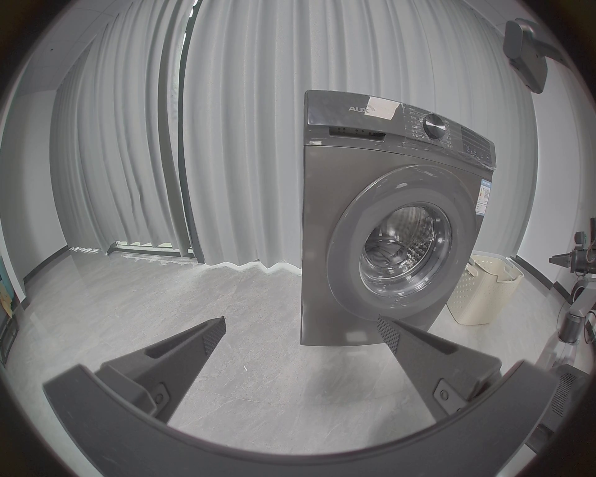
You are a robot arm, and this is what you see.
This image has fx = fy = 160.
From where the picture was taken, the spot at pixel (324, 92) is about 26 centimetres away.
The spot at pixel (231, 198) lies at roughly 90 centimetres from the camera.
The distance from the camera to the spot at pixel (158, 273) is 102 centimetres.
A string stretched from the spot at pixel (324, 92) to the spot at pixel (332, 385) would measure 85 centimetres.
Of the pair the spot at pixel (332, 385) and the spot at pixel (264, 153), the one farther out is the spot at pixel (264, 153).
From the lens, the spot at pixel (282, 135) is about 75 centimetres away.
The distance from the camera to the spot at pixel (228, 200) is 89 centimetres.
